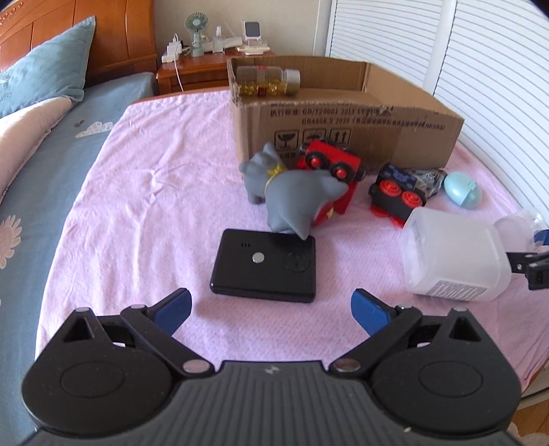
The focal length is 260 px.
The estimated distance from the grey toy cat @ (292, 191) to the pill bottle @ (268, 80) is 249 millimeters.
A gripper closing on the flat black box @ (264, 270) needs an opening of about 67 millimeters.
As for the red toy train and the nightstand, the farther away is the nightstand.
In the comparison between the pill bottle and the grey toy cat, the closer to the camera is the grey toy cat.
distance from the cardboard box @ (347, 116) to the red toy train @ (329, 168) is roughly 53 millimeters
